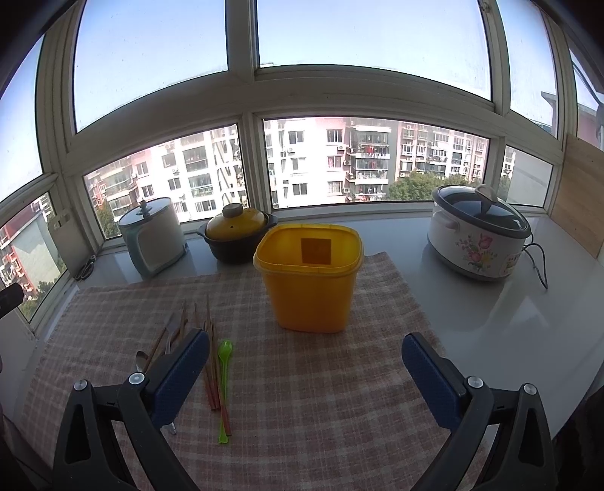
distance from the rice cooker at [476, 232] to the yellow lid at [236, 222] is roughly 509 mm
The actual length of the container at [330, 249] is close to 170 mm.
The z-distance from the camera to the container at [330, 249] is 379 mm.
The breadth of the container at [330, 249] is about 119 mm.
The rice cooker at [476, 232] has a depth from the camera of 362 mm.
